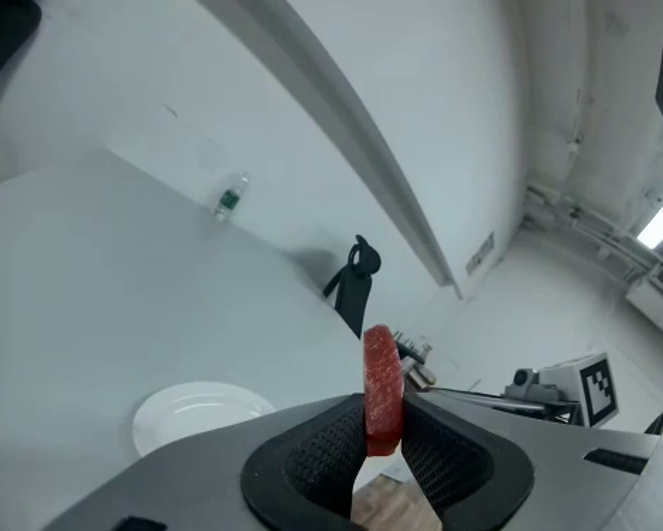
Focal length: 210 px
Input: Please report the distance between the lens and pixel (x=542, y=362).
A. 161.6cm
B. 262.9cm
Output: A
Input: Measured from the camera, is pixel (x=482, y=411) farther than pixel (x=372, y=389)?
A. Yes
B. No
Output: B
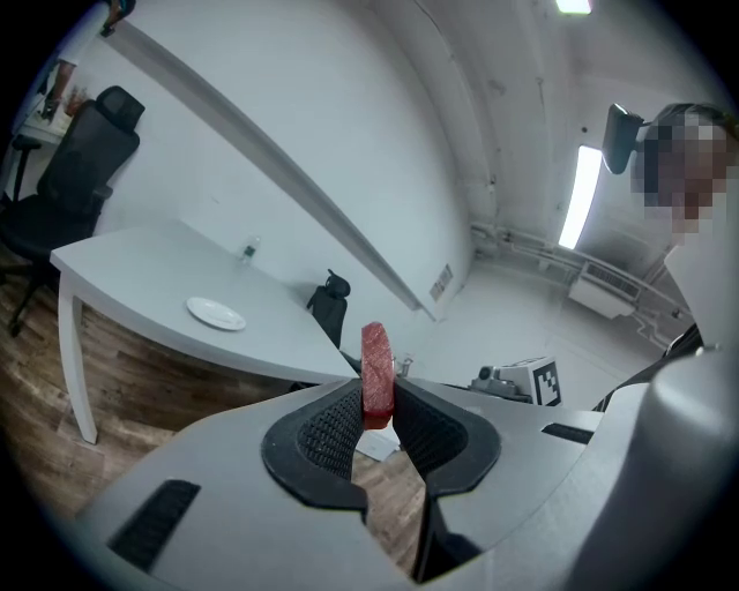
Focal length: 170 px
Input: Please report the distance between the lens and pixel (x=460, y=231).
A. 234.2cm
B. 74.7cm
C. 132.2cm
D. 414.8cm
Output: A
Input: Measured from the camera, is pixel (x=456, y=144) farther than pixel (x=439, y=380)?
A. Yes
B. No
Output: B
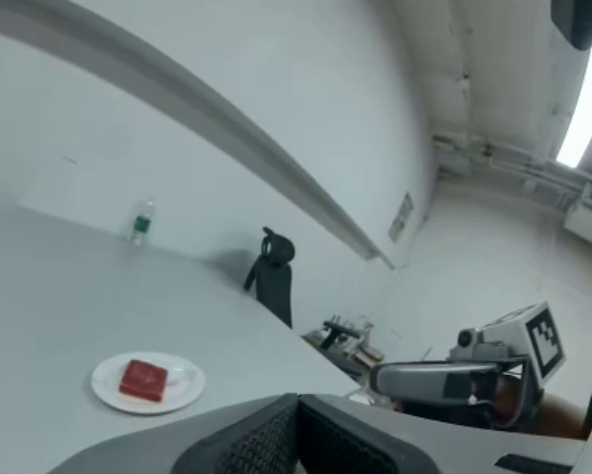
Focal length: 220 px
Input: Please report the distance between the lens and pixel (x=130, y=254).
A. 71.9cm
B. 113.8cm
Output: A
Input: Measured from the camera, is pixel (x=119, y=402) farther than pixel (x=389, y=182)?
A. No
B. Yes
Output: A
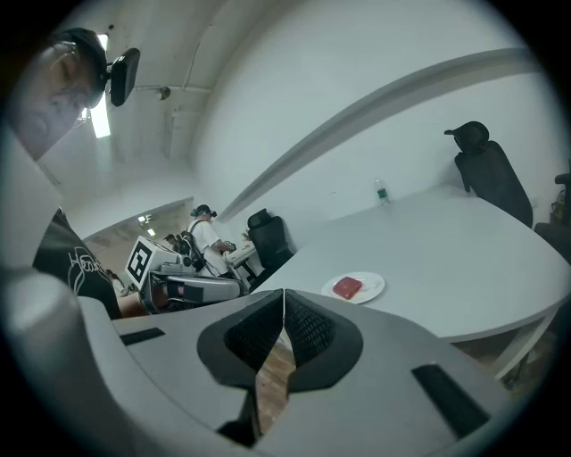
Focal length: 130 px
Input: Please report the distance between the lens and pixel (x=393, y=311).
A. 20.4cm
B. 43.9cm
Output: A
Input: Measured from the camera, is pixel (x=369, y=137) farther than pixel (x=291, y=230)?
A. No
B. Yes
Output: A
